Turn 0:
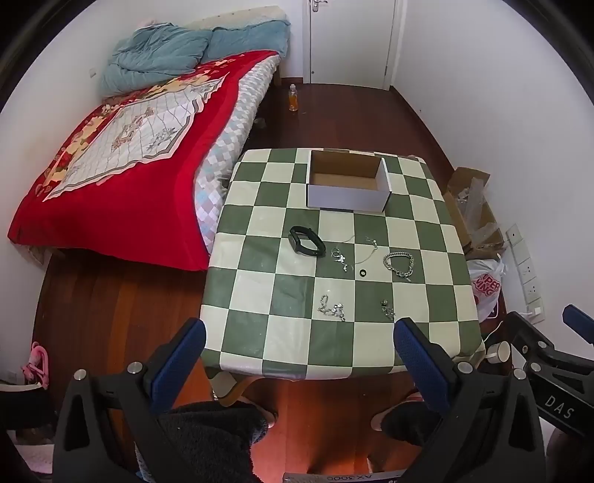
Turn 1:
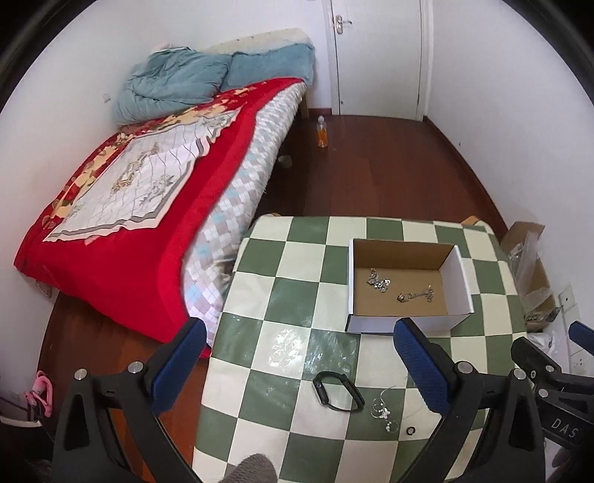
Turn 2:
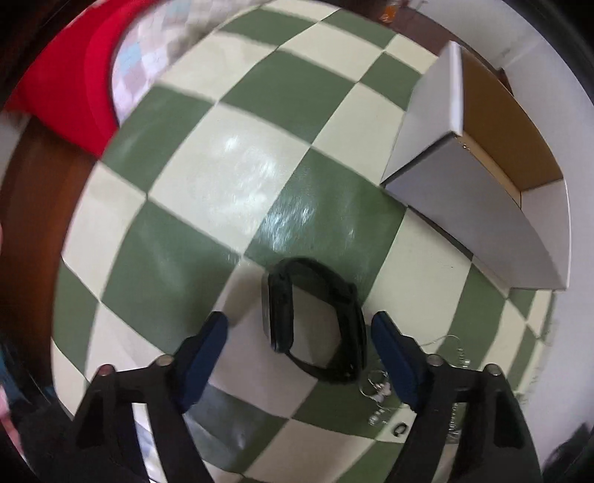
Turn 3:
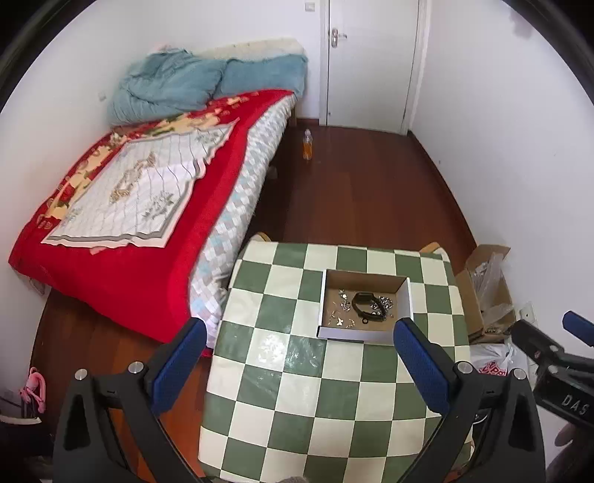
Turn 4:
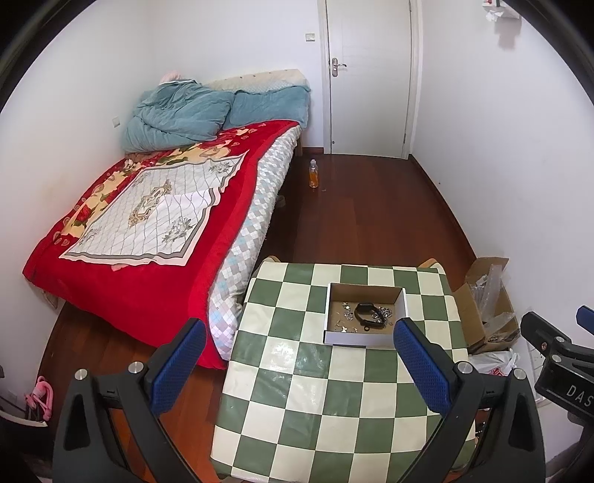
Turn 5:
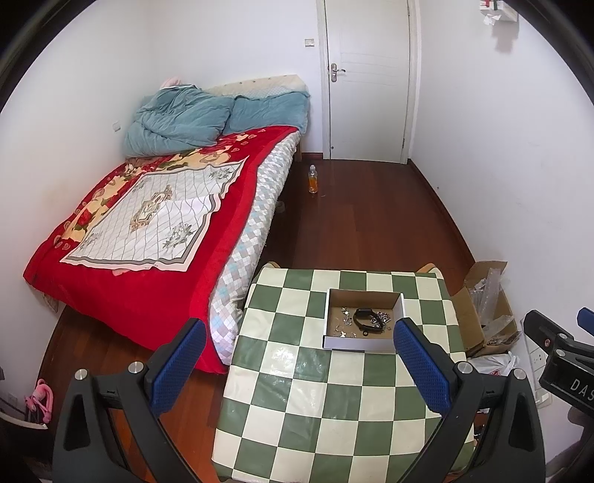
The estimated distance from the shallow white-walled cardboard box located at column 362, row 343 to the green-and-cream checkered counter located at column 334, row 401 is 138mm.
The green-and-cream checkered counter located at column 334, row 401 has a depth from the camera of 392mm.
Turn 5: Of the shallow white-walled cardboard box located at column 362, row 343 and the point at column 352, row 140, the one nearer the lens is the shallow white-walled cardboard box located at column 362, row 343.
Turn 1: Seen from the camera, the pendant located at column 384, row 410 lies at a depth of 238mm.
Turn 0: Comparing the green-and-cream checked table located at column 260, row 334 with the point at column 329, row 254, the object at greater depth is the point at column 329, row 254.
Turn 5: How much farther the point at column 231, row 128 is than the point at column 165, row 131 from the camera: 285mm.
